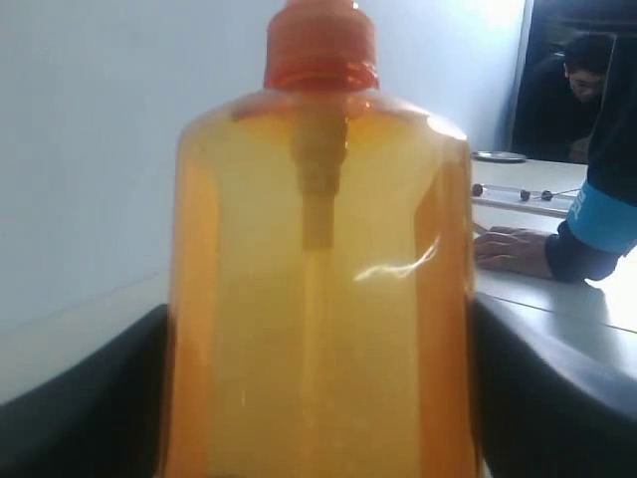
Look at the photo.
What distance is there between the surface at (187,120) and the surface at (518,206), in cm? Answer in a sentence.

The surface at (187,120) and the surface at (518,206) are 71.3 cm apart.

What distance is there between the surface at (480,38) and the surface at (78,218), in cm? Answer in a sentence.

The surface at (480,38) and the surface at (78,218) are 134.6 cm apart.

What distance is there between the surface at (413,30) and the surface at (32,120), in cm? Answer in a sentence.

The surface at (413,30) and the surface at (32,120) are 88.3 cm apart.

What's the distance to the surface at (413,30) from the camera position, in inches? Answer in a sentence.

The camera sees the surface at (413,30) at a depth of 44.9 in.

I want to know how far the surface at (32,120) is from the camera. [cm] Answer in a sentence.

The camera is separated from the surface at (32,120) by 50.4 cm.

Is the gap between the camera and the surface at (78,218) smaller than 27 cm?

no

